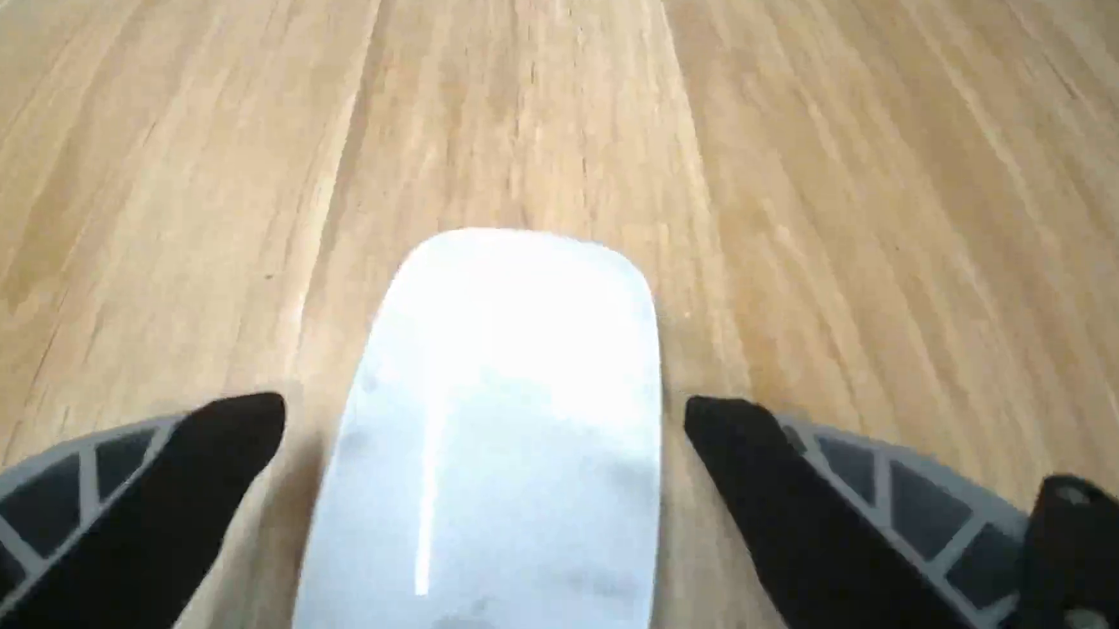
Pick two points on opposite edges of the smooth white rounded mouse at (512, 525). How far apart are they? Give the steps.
True span ~ 5.7 cm
Edge pixels: (320, 493), (656, 549)
Apparent span = sqrt((656 - 320)**2 + (549 - 493)**2) = 341 px
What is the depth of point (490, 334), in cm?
12.1
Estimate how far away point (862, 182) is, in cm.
16.1
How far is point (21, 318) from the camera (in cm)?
14.5
